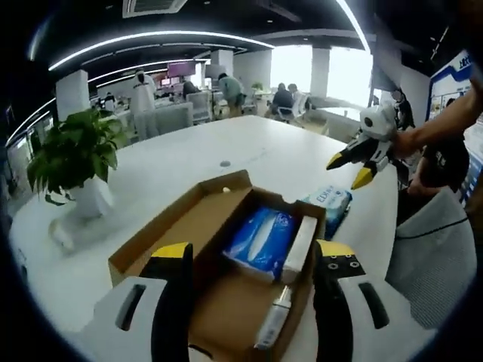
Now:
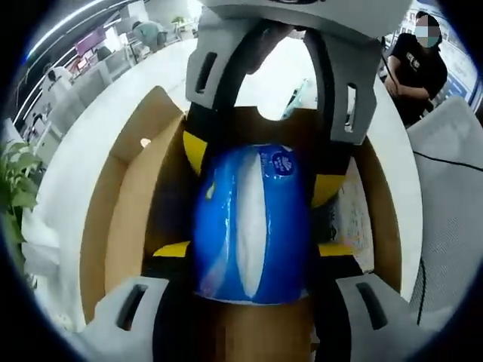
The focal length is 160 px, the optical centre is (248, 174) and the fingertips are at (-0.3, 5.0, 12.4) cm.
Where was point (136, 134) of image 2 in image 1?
[222, 184]
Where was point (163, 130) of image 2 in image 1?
[238, 189]
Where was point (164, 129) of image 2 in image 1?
[239, 188]
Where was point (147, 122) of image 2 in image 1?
[232, 182]
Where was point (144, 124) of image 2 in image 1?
[230, 182]
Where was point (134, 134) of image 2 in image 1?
[221, 183]
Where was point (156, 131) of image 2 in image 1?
[234, 187]
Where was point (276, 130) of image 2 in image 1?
[287, 207]
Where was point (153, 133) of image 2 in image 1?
[232, 187]
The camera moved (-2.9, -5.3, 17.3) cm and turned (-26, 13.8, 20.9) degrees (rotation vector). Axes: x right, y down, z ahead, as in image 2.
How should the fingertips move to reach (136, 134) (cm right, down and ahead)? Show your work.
Match in image 1: (222, 184)
Lens distortion: too large to triangulate
Estimated depth ~ 15.0 cm
Right of the camera ~ -13.0 cm
Down from the camera ~ -4.7 cm
Offset = (right, down, depth) - fingertips = (-13.0, -4.7, 15.0) - (-0.3, 5.0, 12.4) = (-12.7, -9.7, 2.6) cm
Between the fingers? no
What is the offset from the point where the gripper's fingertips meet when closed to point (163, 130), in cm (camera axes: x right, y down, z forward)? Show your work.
Match in image 1: (238, 189)
Lens distortion: too large to triangulate
Estimated depth ~ 13.9 cm
Right of the camera ~ -8.4 cm
Down from the camera ~ -4.4 cm
Offset = (right, down, depth) - fingertips = (-8.4, -4.4, 13.9) - (-0.3, 5.0, 12.4) = (-8.1, -9.4, 1.5) cm
Between the fingers? no
